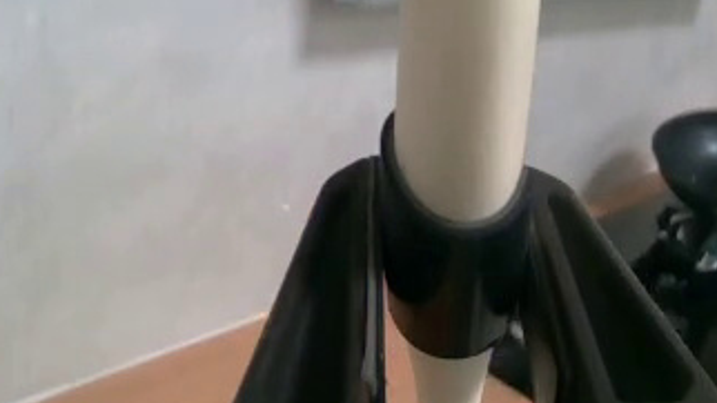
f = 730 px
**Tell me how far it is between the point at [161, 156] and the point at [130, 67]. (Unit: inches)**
3.4

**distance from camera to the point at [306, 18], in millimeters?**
700

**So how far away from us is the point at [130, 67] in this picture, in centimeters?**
60.3

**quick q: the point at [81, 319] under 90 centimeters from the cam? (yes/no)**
Yes.

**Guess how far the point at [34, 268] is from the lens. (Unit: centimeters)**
61.2

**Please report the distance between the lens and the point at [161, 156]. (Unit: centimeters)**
65.3

